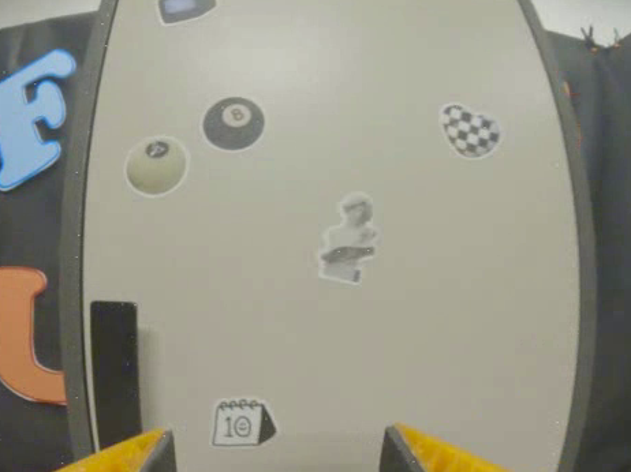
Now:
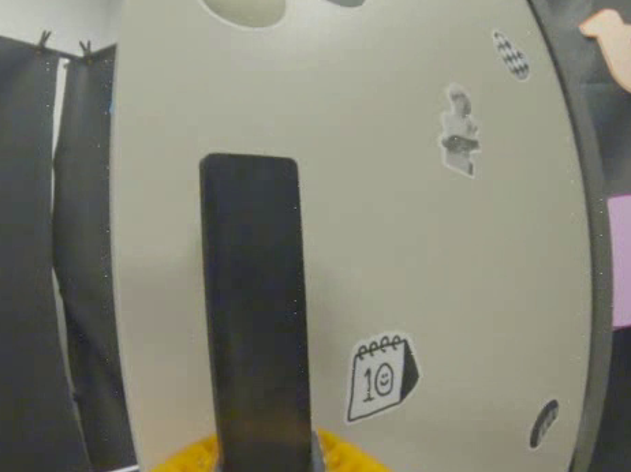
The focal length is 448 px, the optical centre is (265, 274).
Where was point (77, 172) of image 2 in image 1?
out of view
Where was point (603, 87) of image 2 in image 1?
hidden
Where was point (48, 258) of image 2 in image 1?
out of view
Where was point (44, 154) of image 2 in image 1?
out of view
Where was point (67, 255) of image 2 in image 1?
out of view
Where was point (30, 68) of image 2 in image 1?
out of view
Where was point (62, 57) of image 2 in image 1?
out of view
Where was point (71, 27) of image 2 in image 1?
out of view
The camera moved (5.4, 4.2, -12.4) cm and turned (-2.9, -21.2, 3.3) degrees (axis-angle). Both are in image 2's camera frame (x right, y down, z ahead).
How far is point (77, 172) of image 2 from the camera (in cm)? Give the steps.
Match in image 1: out of view, so can't triangulate
Depth ~ 118.1 cm
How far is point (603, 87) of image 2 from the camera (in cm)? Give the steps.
Match in image 1: hidden, so can't triangulate
Depth ~ 71.1 cm
